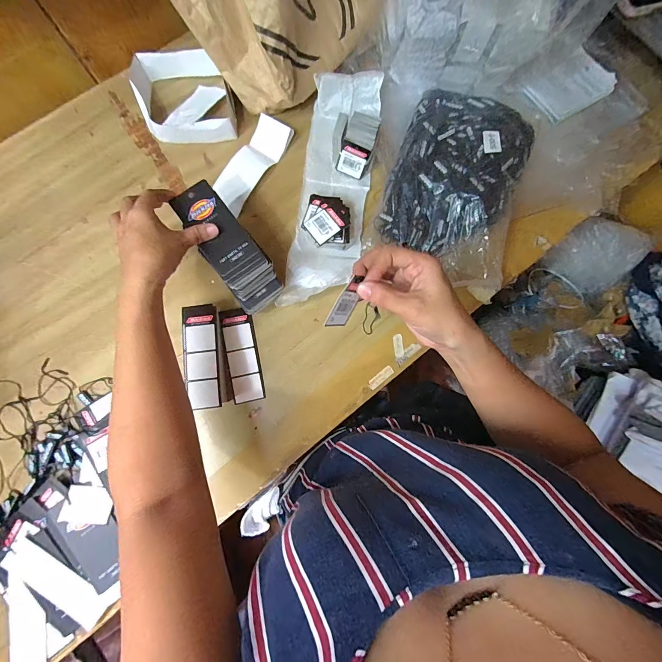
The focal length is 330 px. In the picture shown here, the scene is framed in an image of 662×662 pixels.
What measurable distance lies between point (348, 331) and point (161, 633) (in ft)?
1.063

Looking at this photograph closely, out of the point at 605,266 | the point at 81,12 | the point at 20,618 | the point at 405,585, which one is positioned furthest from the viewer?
the point at 605,266

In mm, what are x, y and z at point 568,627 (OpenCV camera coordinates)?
(108, 135, 152)

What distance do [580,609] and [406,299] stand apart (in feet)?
0.664

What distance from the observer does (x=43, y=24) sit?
428 mm

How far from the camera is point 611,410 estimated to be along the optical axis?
65.4cm

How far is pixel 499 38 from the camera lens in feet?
1.353

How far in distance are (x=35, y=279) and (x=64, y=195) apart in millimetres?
125

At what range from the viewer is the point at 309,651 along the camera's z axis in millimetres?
162

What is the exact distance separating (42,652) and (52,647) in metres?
0.011

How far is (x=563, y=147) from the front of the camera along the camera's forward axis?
46.6 cm

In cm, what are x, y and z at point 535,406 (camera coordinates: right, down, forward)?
(18.7, 6.9, 30.4)

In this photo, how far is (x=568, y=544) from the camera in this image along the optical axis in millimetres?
176

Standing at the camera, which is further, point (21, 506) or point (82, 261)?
point (82, 261)

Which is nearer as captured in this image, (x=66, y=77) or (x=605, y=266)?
(x=66, y=77)

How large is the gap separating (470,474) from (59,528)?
432mm

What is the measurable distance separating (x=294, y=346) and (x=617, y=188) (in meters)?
0.504

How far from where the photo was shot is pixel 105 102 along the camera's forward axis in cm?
49.7

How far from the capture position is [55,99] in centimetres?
49.0

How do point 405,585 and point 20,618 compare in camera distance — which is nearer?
point 405,585

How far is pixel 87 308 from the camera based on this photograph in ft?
1.453

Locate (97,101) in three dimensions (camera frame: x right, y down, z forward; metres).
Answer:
(-0.348, -0.342, 0.498)

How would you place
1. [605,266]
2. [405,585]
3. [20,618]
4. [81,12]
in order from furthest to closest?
[605,266] → [81,12] → [20,618] → [405,585]
